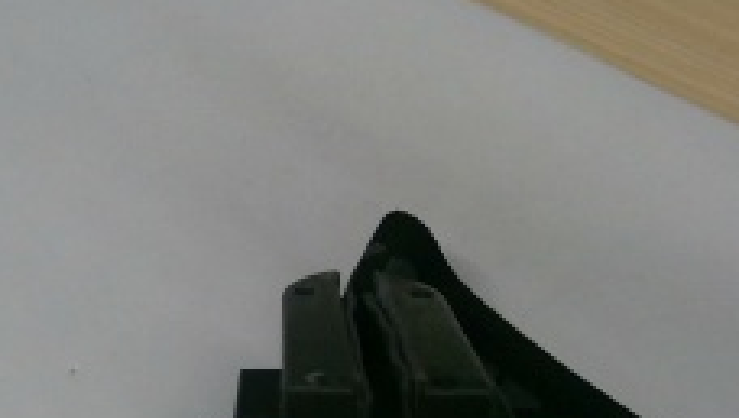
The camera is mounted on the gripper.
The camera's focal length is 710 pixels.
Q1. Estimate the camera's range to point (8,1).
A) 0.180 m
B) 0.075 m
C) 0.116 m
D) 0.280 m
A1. A) 0.180 m

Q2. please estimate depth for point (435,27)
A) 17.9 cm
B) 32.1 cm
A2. A) 17.9 cm

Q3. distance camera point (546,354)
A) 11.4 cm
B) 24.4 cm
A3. A) 11.4 cm

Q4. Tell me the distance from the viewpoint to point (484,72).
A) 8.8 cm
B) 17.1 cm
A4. B) 17.1 cm

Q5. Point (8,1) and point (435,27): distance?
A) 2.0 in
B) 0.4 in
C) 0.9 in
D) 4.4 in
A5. D) 4.4 in

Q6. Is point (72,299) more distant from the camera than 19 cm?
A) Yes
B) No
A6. B) No

